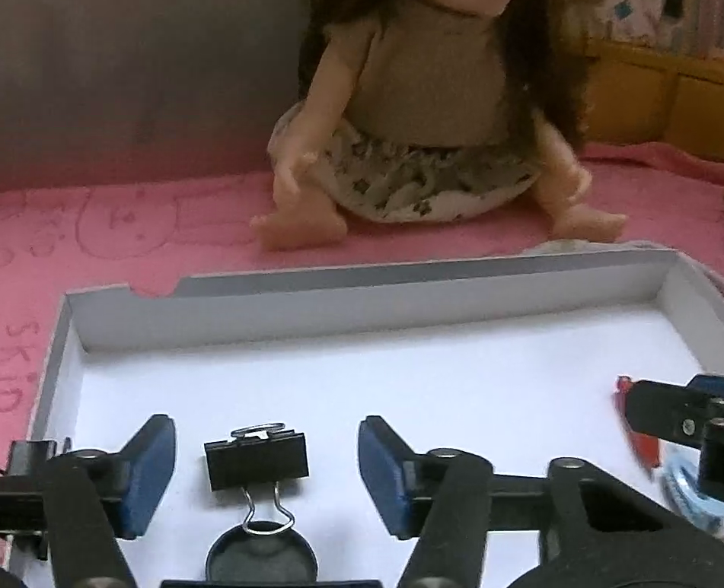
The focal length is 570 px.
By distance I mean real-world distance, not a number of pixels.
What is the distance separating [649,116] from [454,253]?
10.53 inches

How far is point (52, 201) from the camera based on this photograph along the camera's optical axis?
310mm

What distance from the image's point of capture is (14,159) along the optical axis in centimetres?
31.5

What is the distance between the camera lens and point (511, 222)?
0.334 meters

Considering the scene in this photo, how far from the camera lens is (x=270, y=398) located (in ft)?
0.713

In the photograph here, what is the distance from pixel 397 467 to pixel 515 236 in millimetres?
239

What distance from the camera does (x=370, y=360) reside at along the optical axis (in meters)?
0.239

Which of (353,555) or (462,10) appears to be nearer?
(353,555)

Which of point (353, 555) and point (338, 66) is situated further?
point (338, 66)

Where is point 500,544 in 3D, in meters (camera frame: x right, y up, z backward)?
(0.051, -0.086, -0.181)

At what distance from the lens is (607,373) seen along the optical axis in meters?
0.248

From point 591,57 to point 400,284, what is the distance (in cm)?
28.3

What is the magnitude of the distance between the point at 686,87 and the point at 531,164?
0.235m

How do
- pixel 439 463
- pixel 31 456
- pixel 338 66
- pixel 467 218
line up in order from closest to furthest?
pixel 439 463
pixel 31 456
pixel 338 66
pixel 467 218

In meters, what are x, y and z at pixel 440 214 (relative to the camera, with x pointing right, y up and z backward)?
(0.045, 0.045, -0.317)

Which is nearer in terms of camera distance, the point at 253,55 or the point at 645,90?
the point at 253,55

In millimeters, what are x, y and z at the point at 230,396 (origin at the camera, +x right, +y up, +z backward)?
(-51, -40, -215)

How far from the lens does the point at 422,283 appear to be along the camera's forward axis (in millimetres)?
244

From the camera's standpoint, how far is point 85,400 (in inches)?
7.94

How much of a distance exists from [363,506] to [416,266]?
0.103 metres

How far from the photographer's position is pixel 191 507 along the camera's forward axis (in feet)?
0.579

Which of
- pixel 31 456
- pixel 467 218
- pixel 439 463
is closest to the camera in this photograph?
pixel 439 463

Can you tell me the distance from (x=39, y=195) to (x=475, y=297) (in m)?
0.267
